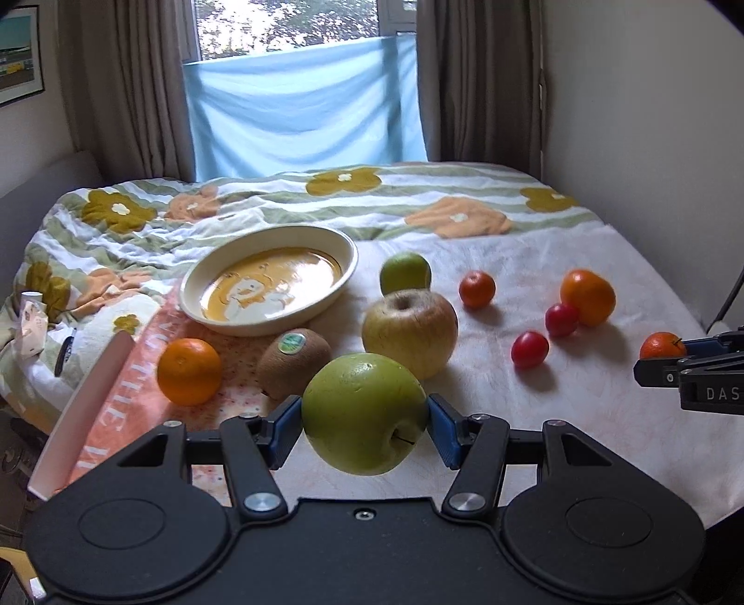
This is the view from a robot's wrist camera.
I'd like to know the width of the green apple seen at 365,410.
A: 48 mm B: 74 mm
A
